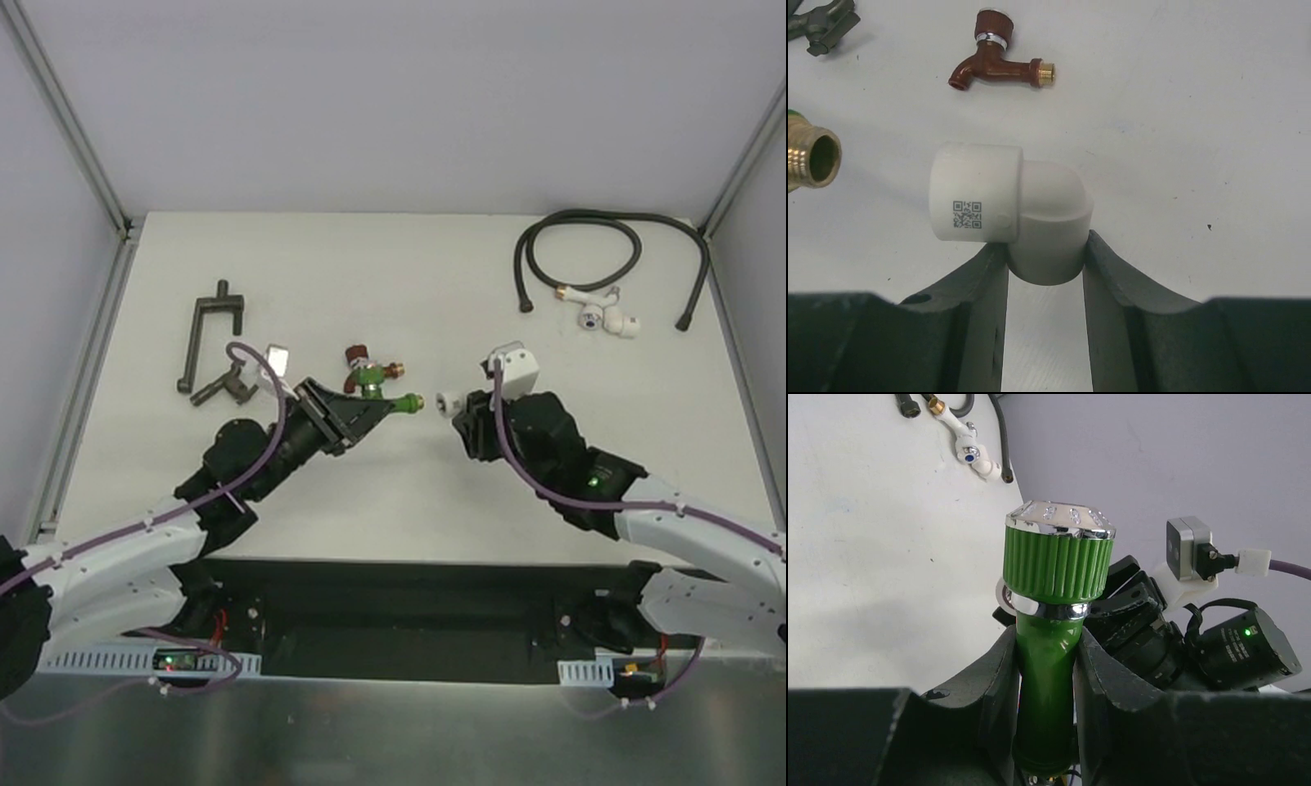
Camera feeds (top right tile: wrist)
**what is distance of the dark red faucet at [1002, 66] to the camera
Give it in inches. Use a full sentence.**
The camera sees the dark red faucet at [1002, 66] at a depth of 12.3 in.

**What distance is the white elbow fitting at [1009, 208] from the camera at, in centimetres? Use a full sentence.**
The white elbow fitting at [1009, 208] lies at roughly 10.8 cm from the camera.

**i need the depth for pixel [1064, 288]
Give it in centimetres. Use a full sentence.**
The distance from the camera to pixel [1064, 288] is 26.9 cm.

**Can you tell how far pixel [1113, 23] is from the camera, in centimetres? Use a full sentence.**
From where the picture was taken, pixel [1113, 23] is about 33.2 cm away.

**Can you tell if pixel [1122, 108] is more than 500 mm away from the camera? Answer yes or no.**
No

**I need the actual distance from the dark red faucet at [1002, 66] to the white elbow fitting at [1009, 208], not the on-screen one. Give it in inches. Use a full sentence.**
Measured point to point, the dark red faucet at [1002, 66] and the white elbow fitting at [1009, 208] are 9.7 in apart.

